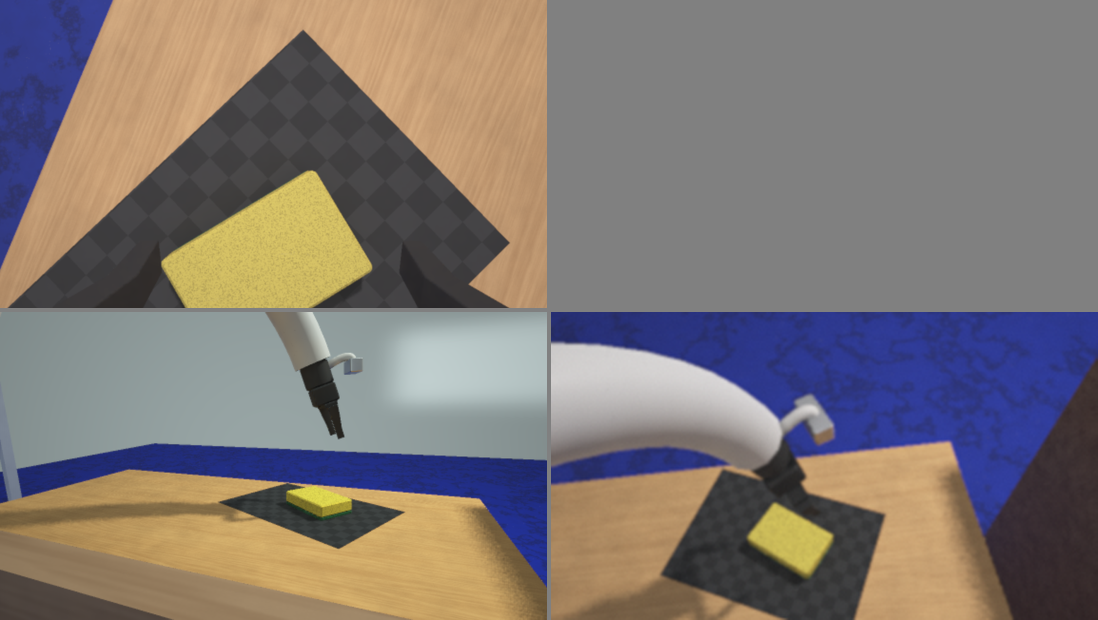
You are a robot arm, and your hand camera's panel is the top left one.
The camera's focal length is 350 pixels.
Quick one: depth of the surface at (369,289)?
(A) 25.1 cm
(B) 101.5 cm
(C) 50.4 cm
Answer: (A)
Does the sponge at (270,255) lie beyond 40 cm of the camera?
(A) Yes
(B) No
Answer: (B)
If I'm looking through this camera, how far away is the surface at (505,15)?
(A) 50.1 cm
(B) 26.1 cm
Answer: (B)
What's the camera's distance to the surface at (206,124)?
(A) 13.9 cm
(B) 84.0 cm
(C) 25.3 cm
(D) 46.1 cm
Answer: (C)
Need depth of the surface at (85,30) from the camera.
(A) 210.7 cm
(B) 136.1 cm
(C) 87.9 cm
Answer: (C)
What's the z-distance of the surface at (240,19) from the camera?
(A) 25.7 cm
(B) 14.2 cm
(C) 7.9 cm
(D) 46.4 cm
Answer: (A)
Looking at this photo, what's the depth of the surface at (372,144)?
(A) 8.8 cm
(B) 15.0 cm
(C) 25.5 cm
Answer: (C)
